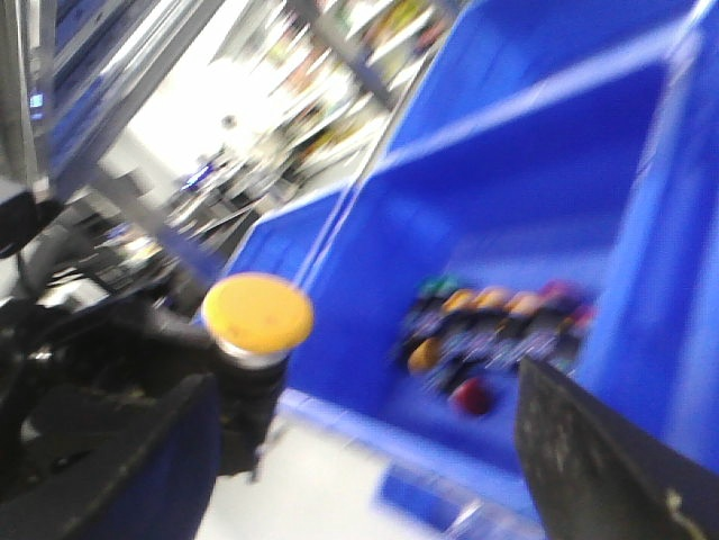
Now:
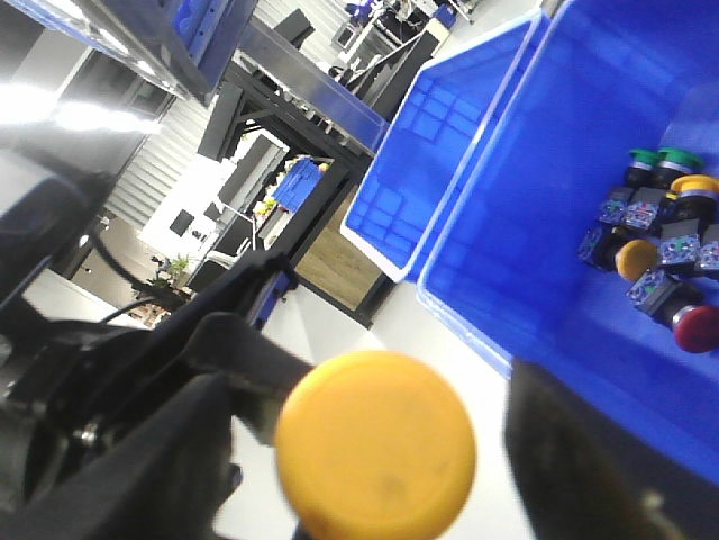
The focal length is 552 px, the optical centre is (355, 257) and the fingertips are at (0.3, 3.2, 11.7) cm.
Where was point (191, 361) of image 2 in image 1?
[117, 318]
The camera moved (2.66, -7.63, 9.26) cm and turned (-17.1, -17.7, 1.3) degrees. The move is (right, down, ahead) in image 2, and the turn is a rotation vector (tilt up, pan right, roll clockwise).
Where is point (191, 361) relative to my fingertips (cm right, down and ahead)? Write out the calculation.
Match in image 1: (117, 318)
Lens distortion: small
Without the rotation = (117, 318) rotated by (17.1, 17.7, -1.3) degrees = (300, 155)
Parallax in y = 155 - 361 = -206 px
Pixels from centre = 155 - 257 = -102 px
Depth = (focal length * move down - pixels from centre * move ahead) / parallax = (552 * (-7.63) - (-102) * 9.26) / (-206) = (-4211.76 - (-944.52)) / (-206) = -3267.24 / (-206) = 15.9 cm
Right of the camera = (x - centre x) * depth / focal length = (191 - 355) * 15.9 / 552 = -4.7 cm
Down from the camera = (y - centre y) * depth / focal length = (361 - 257) * 15.9 / 552 = 3.0 cm
From the fingertips = (right, down, depth) - fingertips = (-4.7, 3.0, 15.9) - (0.3, 3.2, 11.7) = (-5.0, -0.2, 4.2) cm
Between the fingers? no
